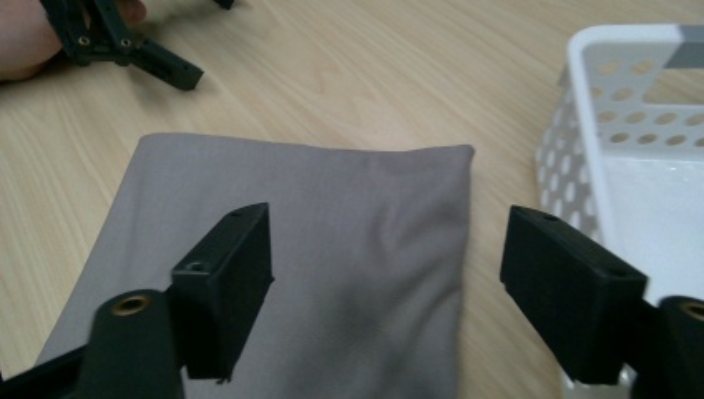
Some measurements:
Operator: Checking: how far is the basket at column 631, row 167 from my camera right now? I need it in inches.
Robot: Looks like 8.1 in.
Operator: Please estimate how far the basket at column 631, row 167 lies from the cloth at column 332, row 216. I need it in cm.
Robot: I get 17.5 cm.
